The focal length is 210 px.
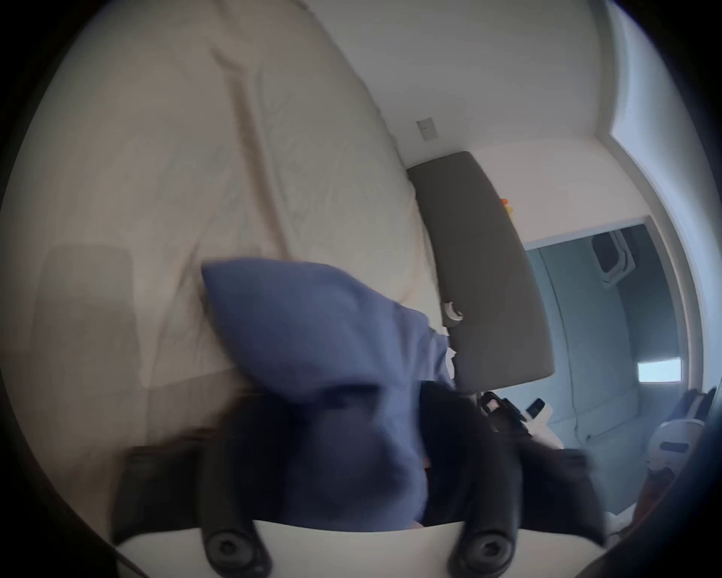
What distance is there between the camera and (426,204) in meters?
1.194

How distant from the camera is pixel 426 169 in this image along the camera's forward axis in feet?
4.220

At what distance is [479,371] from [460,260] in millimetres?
536

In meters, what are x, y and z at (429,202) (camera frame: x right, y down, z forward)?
(0.411, -0.530, 1.189)

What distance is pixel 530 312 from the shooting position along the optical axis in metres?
0.756

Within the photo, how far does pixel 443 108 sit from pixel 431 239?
0.875 meters

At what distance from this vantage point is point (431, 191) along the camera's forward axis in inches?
47.75

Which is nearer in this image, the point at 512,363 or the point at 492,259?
the point at 512,363

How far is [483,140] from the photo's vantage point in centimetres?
111.1

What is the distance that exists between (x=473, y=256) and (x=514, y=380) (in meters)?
0.618

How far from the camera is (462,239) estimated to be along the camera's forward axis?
1.022 m

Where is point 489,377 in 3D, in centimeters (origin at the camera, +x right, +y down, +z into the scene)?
(54.7, 37.6, 76.6)

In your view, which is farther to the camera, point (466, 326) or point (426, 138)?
point (426, 138)

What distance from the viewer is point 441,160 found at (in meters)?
1.257

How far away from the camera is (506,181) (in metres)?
1.051

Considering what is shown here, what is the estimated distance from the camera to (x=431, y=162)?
1287mm

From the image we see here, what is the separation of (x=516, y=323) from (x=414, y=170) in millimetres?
1173

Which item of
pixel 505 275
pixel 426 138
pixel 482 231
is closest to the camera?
pixel 505 275

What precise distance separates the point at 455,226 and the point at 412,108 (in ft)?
2.602

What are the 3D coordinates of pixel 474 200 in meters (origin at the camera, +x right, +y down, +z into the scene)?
(0.647, -0.514, 1.056)

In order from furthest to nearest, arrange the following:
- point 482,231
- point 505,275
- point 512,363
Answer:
point 482,231, point 505,275, point 512,363

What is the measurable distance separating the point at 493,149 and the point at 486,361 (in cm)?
145.0
